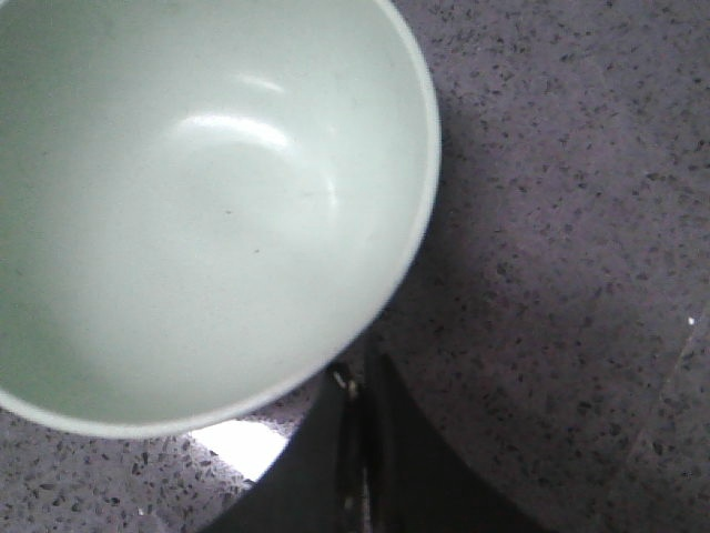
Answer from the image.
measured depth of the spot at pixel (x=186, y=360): 6 inches
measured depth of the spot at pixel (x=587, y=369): 6 inches
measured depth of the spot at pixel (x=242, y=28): 7 inches
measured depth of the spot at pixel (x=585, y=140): 7 inches
